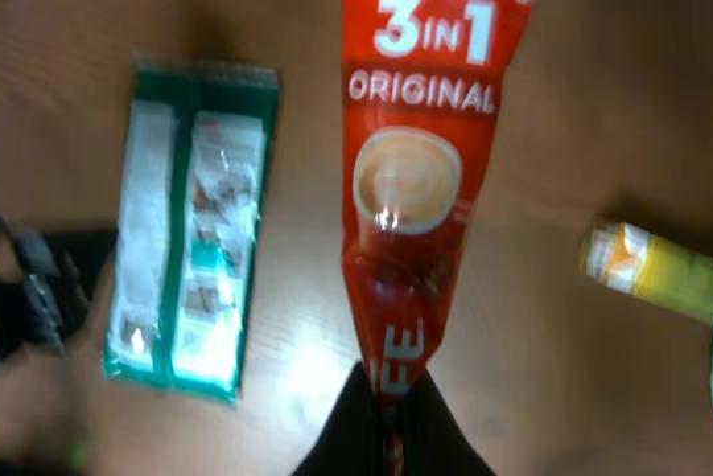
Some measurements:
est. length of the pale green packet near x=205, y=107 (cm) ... 31
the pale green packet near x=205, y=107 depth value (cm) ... 38
